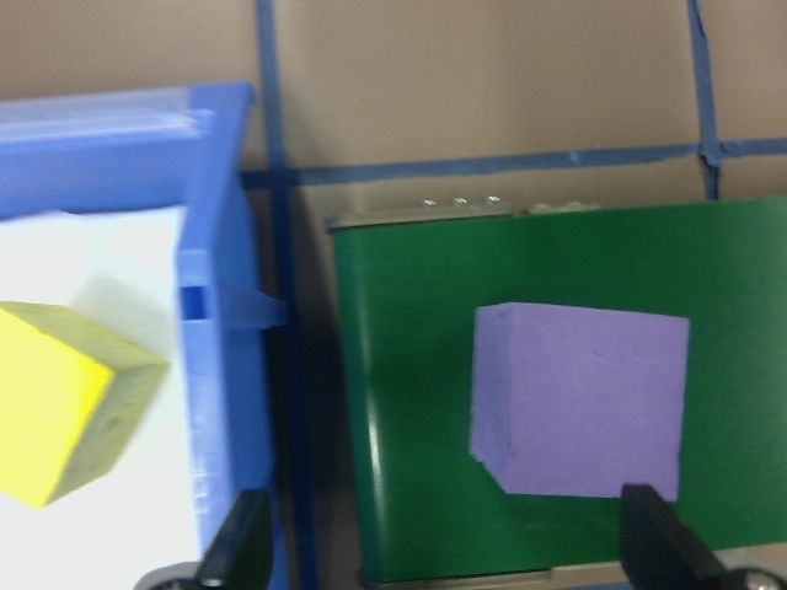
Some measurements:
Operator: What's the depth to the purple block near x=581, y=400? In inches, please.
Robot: I'd say 8.5 in.
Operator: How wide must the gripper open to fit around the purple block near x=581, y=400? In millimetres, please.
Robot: I'd put it at 85 mm.
